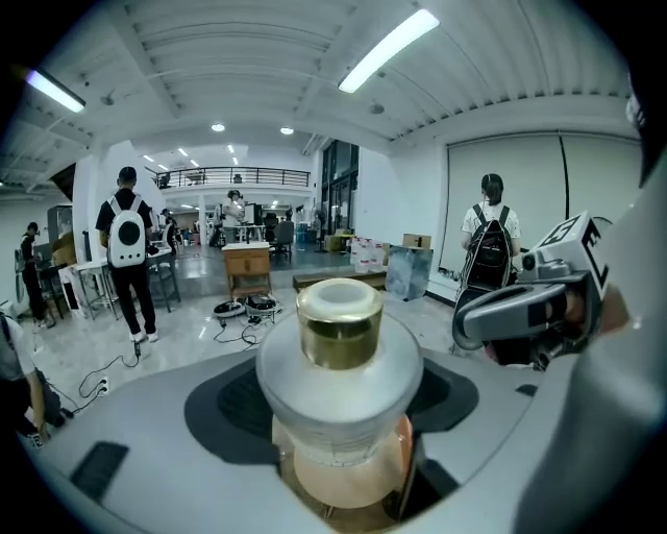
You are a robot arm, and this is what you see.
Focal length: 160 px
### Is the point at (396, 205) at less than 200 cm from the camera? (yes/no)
No

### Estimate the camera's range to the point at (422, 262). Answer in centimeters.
Around 225.2 cm.

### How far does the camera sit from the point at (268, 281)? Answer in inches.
Roughly 94.6 in from the viewpoint.

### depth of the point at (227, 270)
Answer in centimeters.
Around 187.5 cm.

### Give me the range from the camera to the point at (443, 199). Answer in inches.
Somewhere near 84.1 in.

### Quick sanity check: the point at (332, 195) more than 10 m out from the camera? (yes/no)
No

